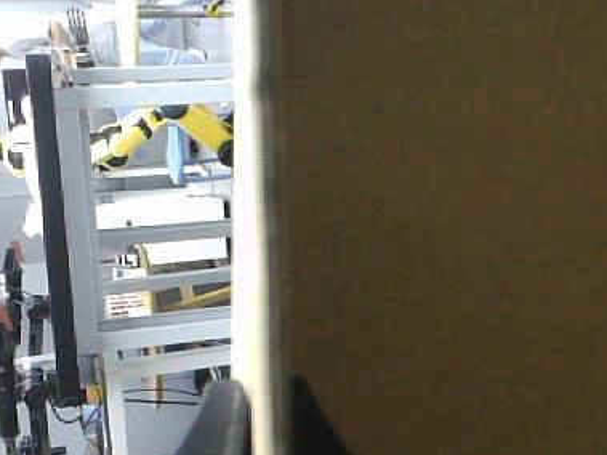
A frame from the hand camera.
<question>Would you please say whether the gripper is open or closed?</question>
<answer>The gripper looks at least partly open, with its dark fingertips on either side of the brown object's pale edge.</answer>
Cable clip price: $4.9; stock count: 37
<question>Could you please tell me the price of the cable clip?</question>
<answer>$4.9</answer>
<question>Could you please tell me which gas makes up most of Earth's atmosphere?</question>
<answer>Nitrogen makes up most of Earth's atmosphere.</answer>
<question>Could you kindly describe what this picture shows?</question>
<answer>A large, plain brown surface with a pale edge fills the right side, while a sideways view of a workspace with metal frames and yellow and black robotic equipment appears on the left.</answer>
<question>Which one is farther, camera-wise: the point at (79,303) or the point at (534,12)?</question>
<answer>point at (79,303)</answer>
<question>what depth is the spot at (514,204) at
[cm] Just the number.</question>
<answer>14.7</answer>
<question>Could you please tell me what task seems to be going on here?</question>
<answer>The gripper seems to be at the edge of a flat brown object, perhaps to grasp or move it.</answer>
